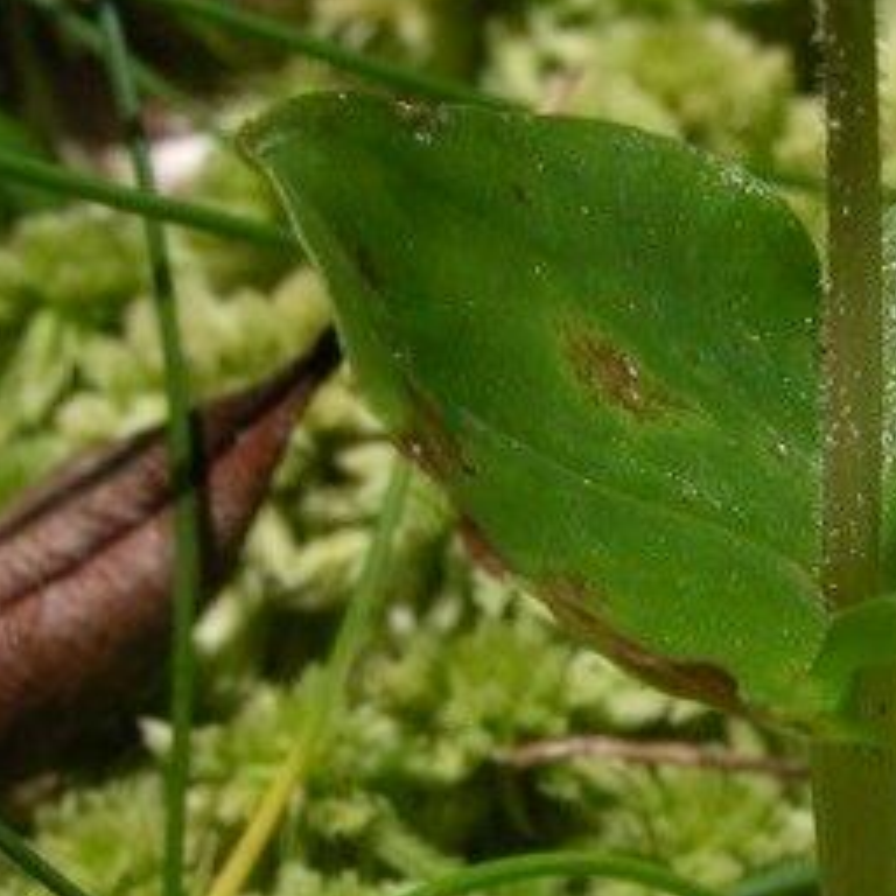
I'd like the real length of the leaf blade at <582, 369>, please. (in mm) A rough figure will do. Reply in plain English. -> The longest visible dimension of the leaf blade at <582, 369> is 28 millimeters.
